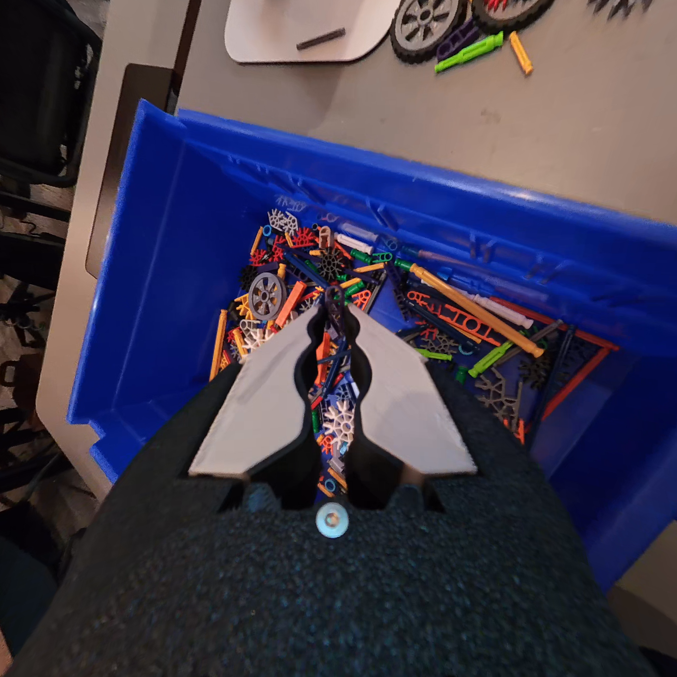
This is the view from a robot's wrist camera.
Input: Please compute the straight-line distance between the grey wheel at (267, 296) and point (400, 300). I need it in centimeters. No need to be exact.
Output: 10 cm
Input: Camera-wise, the blue bin at (153, 293) or point (385, 331), which is closer?
Output: point (385, 331)
Input: Tell me the distance between the camera and the grey wheel at (267, 296). I need it in centimeters. No need to be exact.
Output: 22 cm
Input: depth of point (400, 300)
I need it in centimeters. No need to be exact.
Output: 19 cm
Input: Please tell me the depth of point (257, 341) as seen from the camera. I need it in centimeters. No need to be exact.
Output: 23 cm
Input: Estimate the true distance between point (652, 431) and the blue bin at (153, 293). I need it in centimeters. No need to be exact.
Output: 28 cm
Input: Length of the straight line joining point (257, 341) and point (75, 8)? I need it in centimeters. No need to be exact.
Output: 306 cm
Input: How much more remote from the camera is point (75, 8) than point (652, 431)? I need it in centimeters. No need to be exact.
Output: 169 cm
